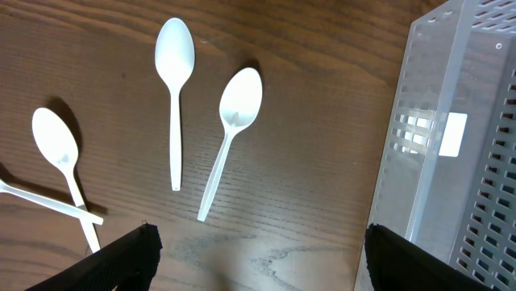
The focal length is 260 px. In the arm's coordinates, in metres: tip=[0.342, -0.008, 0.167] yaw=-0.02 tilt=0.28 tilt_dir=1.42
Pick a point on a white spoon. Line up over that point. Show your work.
White spoon: pixel (51, 132)
Spot straight below the gripper: (252, 147)
Offset right in the image ≈ -0.196 m
Offset up in the image ≈ 0.016 m
Image right, in the arm's axes = (cos(yaw), sin(yaw)) = (cos(-0.02), sin(-0.02)) = (1.000, -0.020)
Image up, in the arm's axes = (-sin(yaw), cos(yaw)) = (0.020, 1.000)
Move = offset right * image right + offset up * image up = -0.196 * (1.000, -0.020) + 0.016 * (0.020, 1.000) = (-0.196, 0.020) m
Target = tip + move = (0.342, -0.008) + (-0.196, 0.020) = (0.146, 0.012) m
Distance to move = sqrt((-0.196)^2 + 0.020^2) = 0.197 m
Already lined up (within 0.02 m)? 0.197 >= 0.02, so no
